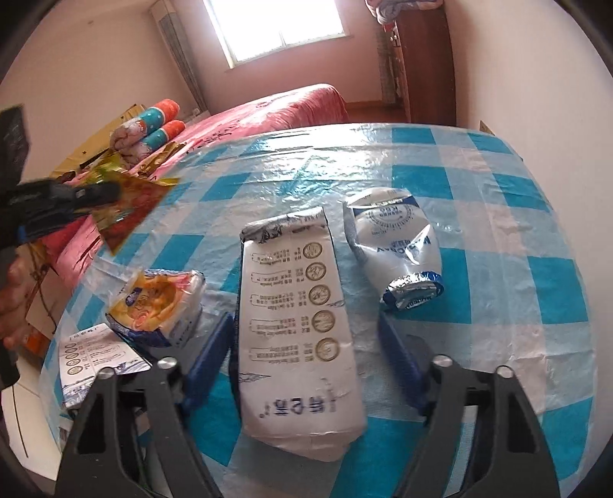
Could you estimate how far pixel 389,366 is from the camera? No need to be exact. 4 in
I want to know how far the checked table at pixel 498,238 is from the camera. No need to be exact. 5 in
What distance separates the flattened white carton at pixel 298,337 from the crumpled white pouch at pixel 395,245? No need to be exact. 3 in
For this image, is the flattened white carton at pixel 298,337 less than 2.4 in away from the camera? nope
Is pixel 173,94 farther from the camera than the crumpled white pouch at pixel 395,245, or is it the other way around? pixel 173,94
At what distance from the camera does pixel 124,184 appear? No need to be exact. 5 in
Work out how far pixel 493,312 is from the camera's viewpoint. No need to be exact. 4 in
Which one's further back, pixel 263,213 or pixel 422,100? pixel 422,100
